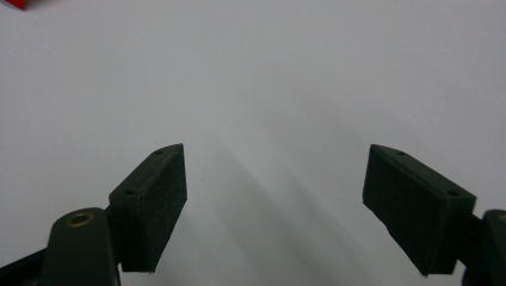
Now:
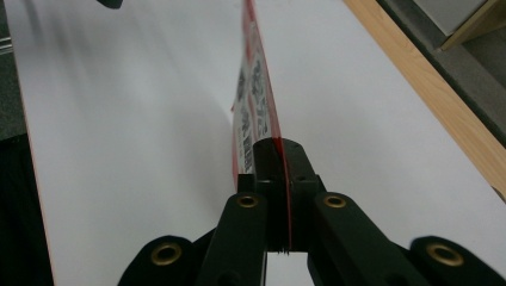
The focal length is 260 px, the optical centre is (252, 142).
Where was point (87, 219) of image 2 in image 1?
[25, 128]
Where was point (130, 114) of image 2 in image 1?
out of view
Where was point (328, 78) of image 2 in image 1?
out of view
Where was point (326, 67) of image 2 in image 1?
out of view
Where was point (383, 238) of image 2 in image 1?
on the gripper
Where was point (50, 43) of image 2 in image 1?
out of view
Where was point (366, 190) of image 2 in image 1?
[458, 33]
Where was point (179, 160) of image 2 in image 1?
[178, 28]
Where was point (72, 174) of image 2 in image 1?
out of view
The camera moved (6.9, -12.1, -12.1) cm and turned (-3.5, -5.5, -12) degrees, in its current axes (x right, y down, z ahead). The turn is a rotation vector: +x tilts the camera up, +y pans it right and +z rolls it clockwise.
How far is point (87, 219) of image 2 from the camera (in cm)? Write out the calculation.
In image 1: (25, 128)
Lens distortion: small
Corrected for the turn = (25, 128) rotated by (3.5, 5.5, 12) degrees = (72, 72)
Shift in y = 72 - 219 = -147 px
Pixels from centre = 72 - 142 = -70 px
Depth = (focal length · move down - pixels from centre · move ahead) / shift = (260 · (-12.1) - (-70) · (-12.1)) / (-147) = (-3146 - 847) / (-147) = -3993 / (-147) = 27.2 cm
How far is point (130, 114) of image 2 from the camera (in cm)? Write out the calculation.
In image 1: out of view, so can't triangulate
Depth by eye ≈ 32.1 cm
